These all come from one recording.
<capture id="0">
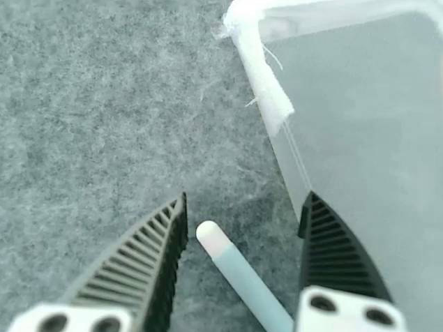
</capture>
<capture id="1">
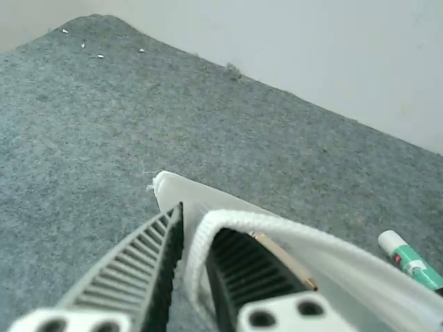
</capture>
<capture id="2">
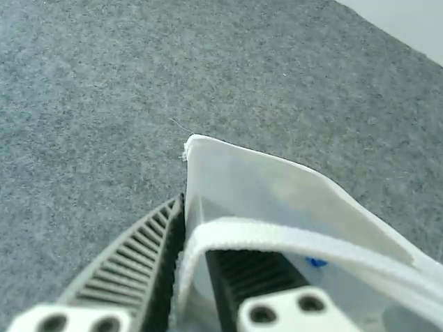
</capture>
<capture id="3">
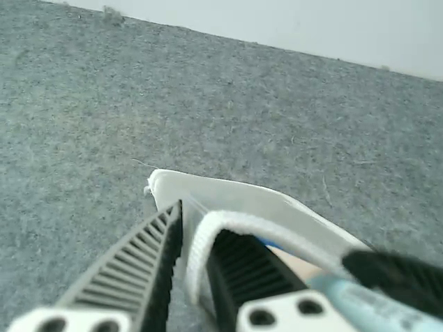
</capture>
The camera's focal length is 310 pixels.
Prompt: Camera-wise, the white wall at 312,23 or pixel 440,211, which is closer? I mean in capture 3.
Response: Pixel 440,211

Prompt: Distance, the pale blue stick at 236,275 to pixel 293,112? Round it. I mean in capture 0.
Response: 8 cm

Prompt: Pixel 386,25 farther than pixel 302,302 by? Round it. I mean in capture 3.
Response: 32 cm

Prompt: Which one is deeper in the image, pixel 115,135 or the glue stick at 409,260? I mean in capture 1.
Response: Pixel 115,135

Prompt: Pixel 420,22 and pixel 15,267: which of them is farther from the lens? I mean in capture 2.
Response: Pixel 420,22

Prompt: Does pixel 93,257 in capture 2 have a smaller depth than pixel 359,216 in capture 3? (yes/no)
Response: Yes

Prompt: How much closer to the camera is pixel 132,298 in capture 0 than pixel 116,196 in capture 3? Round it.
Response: 21 cm

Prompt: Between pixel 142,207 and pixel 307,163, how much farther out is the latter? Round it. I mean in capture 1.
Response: 8 cm

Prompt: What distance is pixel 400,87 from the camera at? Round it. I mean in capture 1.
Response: 46 cm

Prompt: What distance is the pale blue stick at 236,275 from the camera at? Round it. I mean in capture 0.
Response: 14 cm

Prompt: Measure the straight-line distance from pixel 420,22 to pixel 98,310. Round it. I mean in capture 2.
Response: 45 cm

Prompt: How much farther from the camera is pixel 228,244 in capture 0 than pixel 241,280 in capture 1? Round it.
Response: 6 cm

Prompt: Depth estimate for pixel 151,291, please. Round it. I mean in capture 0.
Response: 8 cm

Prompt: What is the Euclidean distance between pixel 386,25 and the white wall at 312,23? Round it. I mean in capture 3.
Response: 9 cm

